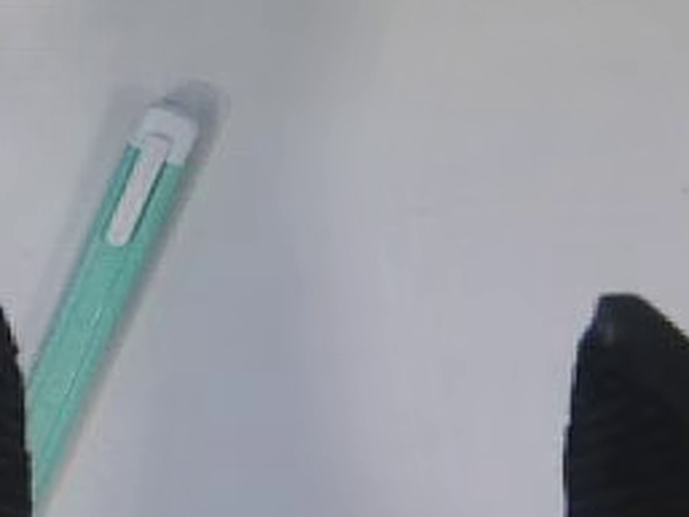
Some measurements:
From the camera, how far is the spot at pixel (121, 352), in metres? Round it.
Approximately 0.35 m
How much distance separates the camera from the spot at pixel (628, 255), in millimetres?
Approximately 338 mm
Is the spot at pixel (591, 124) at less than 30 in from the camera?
Yes
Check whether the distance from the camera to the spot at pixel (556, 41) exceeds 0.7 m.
No
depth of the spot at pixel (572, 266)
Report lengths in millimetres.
Approximately 339 mm
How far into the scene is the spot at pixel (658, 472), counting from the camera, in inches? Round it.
Approximately 4 in
